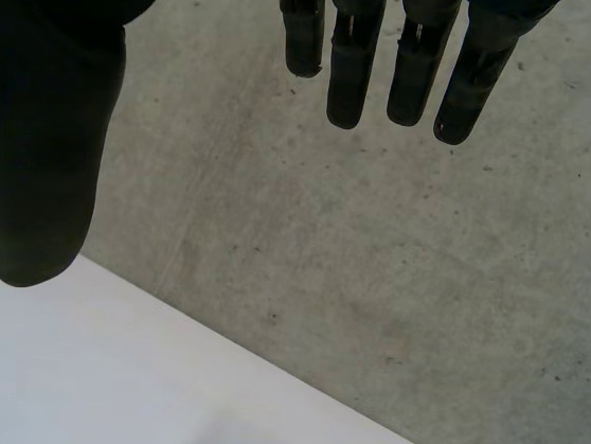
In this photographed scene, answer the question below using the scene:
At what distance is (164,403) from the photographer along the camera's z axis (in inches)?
20.98

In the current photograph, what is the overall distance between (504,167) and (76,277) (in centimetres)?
70.6

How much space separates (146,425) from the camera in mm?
492

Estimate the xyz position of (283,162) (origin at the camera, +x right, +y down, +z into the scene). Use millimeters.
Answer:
(-20, -96, 683)

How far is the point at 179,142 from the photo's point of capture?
710mm

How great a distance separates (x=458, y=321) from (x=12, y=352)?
2.062ft

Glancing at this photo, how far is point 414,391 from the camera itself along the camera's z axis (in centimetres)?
68.3

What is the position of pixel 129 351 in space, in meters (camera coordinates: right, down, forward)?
(-0.238, 0.185, 0.587)

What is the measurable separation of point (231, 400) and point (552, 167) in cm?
57.4

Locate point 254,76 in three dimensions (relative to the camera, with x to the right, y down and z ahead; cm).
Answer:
(-6.6, -23.5, 67.7)

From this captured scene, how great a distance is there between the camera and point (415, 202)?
654 millimetres

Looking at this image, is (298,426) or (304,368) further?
(304,368)

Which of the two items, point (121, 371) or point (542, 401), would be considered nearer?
point (121, 371)

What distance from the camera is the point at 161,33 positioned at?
696 millimetres

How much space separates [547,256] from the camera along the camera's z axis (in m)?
0.630

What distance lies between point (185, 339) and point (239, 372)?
4.04 inches

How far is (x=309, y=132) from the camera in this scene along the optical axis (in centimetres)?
67.1

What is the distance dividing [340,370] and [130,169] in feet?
1.651

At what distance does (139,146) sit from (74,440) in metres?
0.467

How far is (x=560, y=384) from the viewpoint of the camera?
0.643 metres
